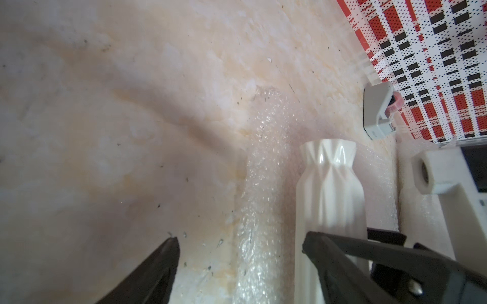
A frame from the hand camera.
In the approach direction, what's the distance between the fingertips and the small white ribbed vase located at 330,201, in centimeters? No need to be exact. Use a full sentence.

The remaining forward travel before the fingers are even with the small white ribbed vase located at 330,201 is 4cm.

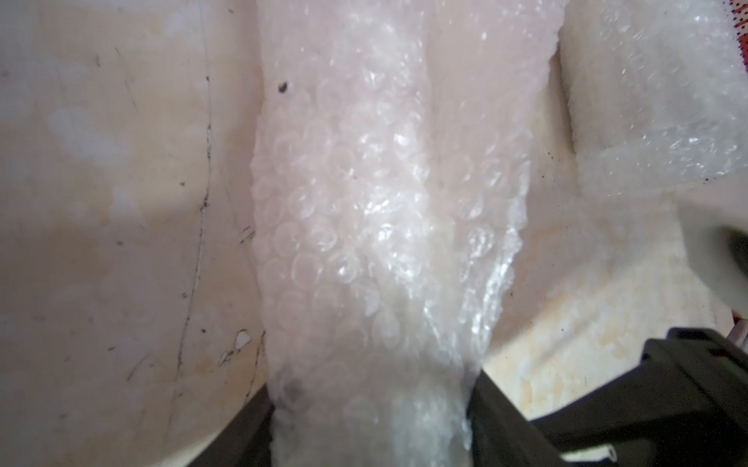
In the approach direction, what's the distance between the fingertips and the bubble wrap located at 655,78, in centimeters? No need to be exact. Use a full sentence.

The remaining forward travel before the fingers are even with the bubble wrap located at 655,78 is 14cm.

